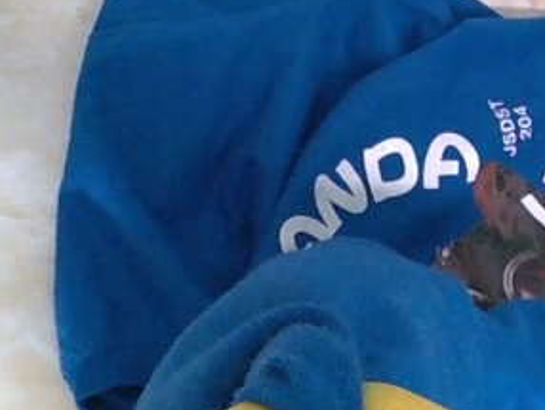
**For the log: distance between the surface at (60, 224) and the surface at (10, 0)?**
approximately 11.4 cm

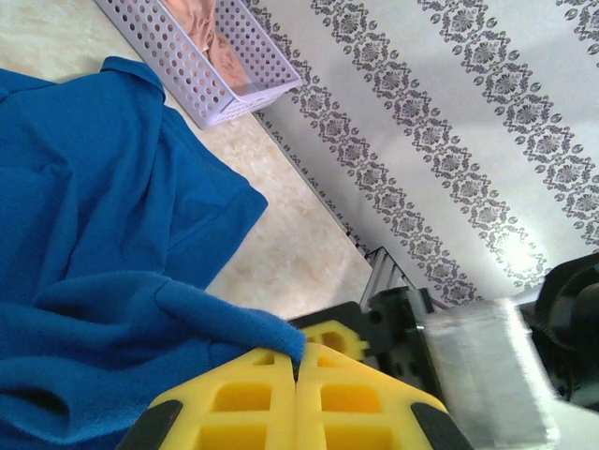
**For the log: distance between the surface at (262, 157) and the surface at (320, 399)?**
approximately 56.4 cm

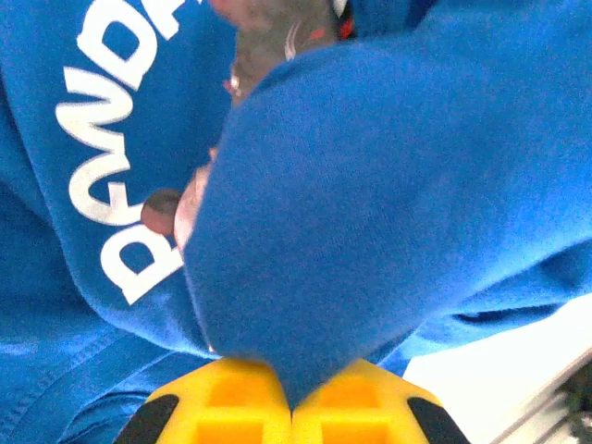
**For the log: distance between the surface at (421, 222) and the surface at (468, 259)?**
approximately 1.5 cm

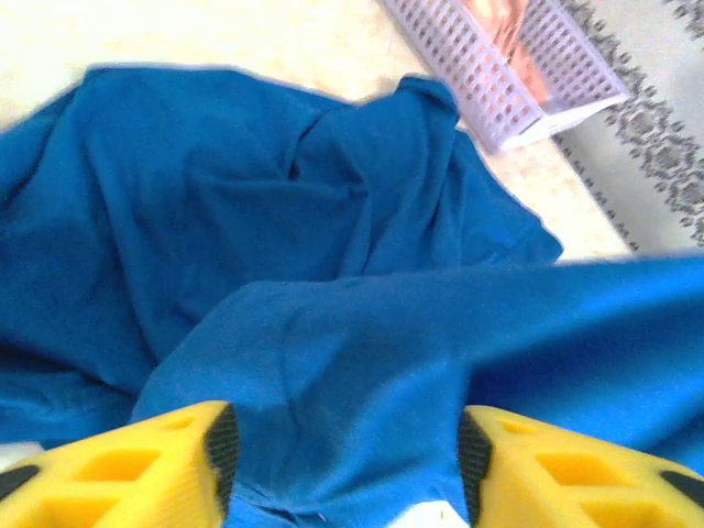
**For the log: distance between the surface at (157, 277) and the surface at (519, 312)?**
approximately 23.5 cm

